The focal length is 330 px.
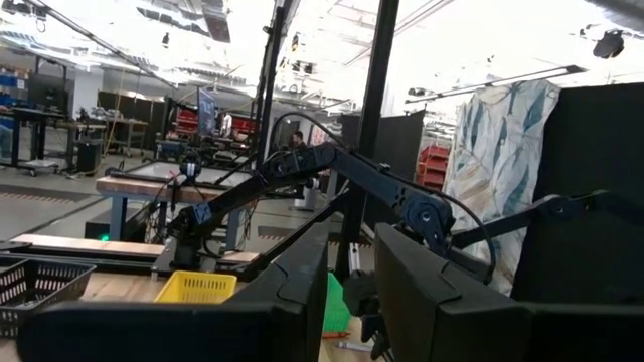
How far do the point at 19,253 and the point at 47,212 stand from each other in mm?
3526

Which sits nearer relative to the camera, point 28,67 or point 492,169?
point 492,169

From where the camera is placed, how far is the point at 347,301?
487 millimetres

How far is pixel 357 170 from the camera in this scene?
1.693 feet

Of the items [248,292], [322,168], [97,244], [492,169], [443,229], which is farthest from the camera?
[492,169]

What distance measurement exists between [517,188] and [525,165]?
0.139 m

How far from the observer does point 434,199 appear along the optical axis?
1.494ft

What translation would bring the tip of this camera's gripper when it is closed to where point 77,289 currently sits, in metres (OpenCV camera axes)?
(-0.424, 0.158, 0.432)

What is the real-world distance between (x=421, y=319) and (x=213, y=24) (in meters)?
5.497

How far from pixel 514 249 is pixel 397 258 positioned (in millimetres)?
2145

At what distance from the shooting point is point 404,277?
0.073 m

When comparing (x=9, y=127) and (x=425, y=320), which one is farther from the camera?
(x=9, y=127)

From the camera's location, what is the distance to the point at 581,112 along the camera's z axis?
162.8 centimetres

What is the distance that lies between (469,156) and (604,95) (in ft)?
2.860

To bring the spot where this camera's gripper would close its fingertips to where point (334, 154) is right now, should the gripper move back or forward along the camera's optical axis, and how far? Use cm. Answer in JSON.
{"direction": "forward", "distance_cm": 42.5}

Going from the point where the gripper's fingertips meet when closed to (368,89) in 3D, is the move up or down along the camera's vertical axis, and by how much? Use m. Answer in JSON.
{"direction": "up", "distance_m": 0.228}

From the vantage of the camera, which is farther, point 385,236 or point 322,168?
point 322,168

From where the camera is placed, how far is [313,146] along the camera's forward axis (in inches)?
21.57

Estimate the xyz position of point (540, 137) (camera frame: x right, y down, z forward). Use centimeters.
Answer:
(117.9, -25.3, 175.4)

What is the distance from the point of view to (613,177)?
1443 mm

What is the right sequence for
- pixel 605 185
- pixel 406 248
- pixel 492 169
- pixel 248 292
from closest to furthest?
pixel 248 292 → pixel 406 248 → pixel 605 185 → pixel 492 169

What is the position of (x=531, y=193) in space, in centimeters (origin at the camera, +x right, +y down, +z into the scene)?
(114.7, 5.4, 178.4)

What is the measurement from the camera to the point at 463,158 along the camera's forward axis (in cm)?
238.6

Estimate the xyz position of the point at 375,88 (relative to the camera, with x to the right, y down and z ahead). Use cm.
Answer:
(11.5, -21.1, 72.4)

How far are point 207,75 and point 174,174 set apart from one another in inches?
143.15

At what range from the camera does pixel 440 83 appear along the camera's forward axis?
14.487 ft

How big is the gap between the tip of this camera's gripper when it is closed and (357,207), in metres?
0.655
